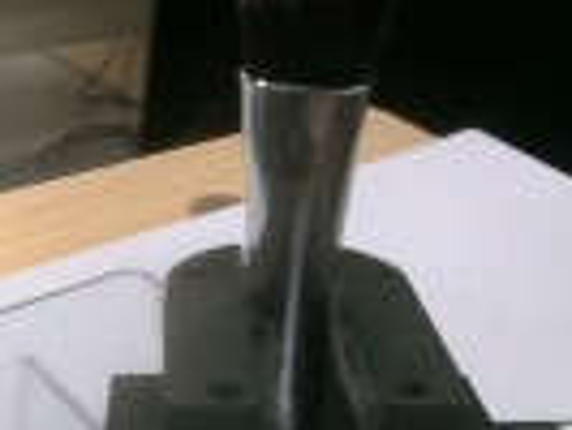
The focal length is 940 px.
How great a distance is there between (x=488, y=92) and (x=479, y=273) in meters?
0.814

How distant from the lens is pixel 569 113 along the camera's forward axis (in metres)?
1.242

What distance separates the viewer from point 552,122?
1262 millimetres

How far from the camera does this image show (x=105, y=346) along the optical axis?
0.298 meters

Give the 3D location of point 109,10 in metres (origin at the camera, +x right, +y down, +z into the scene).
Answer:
(-0.376, -0.428, 1.961)

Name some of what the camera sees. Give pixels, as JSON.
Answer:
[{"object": "brush", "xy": [307, 156]}]

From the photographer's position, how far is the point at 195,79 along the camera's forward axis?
63.11 inches

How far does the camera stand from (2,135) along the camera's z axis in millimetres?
2032

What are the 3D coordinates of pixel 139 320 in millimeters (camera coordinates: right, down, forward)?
(-49, 35, 303)

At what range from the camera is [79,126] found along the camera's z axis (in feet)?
7.071

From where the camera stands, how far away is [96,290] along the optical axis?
0.955 feet

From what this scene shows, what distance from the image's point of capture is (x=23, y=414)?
28.2 centimetres

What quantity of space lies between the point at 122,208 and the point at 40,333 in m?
0.299

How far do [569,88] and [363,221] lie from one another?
2.427 ft

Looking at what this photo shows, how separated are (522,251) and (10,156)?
1616 mm
